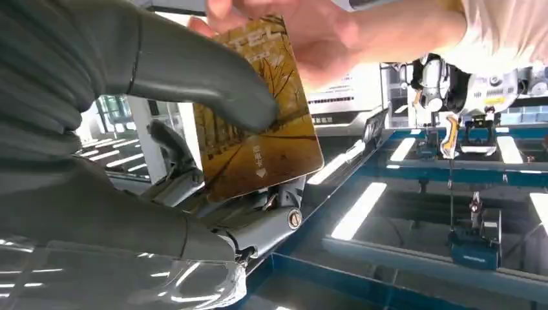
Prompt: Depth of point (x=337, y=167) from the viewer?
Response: I'd estimate 4718 mm.

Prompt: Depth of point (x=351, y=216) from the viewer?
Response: I'd estimate 3172 mm.

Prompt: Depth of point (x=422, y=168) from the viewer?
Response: I'd estimate 3978 mm.

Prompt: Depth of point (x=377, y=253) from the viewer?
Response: I'd estimate 2415 mm.

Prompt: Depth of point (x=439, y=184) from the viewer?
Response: I'd estimate 3913 mm.

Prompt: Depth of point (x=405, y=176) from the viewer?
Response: I'd estimate 4162 mm.

